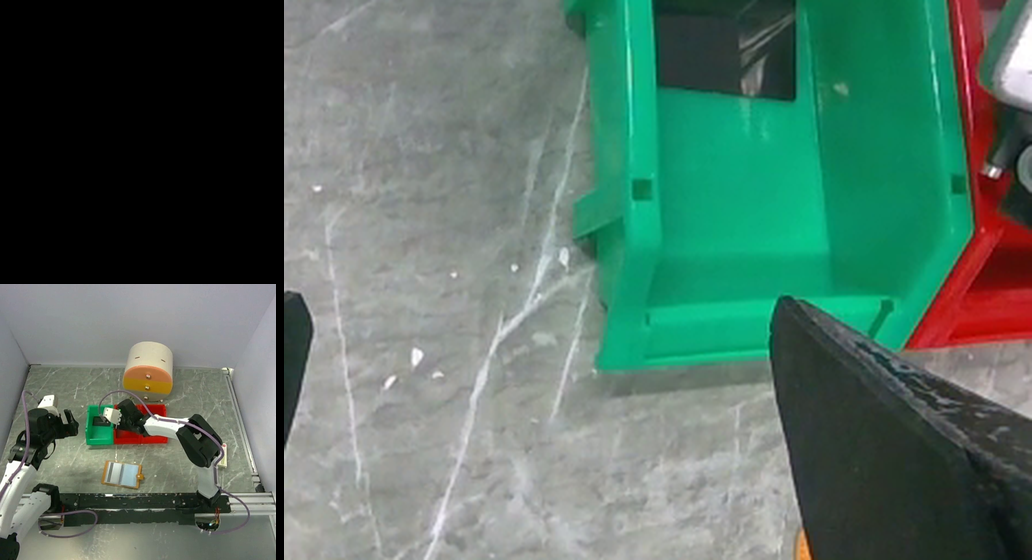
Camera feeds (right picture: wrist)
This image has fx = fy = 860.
how far sideways is the dark flat rectangle @ (727,33) from the tool tip
(Unit: m) Answer: 0.062 meters right
From the camera, how far is the dark flat rectangle @ (727,33), in m? Answer: around 0.360 meters
